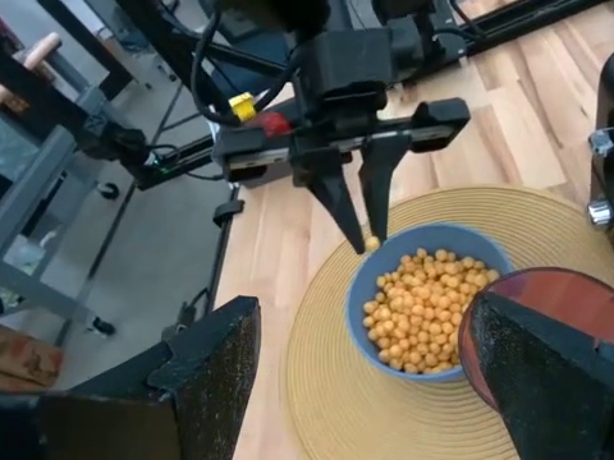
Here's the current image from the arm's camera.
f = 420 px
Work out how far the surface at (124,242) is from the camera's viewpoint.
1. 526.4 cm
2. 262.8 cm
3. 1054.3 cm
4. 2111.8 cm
2. 262.8 cm
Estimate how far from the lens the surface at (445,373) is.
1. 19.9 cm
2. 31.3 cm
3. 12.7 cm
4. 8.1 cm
2. 31.3 cm
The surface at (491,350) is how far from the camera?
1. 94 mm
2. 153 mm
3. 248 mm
1. 94 mm
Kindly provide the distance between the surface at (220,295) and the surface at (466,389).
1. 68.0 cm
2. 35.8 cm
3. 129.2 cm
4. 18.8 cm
2. 35.8 cm
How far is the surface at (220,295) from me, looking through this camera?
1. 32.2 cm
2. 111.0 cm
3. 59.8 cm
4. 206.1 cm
3. 59.8 cm
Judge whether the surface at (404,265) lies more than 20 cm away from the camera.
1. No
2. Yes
2. Yes
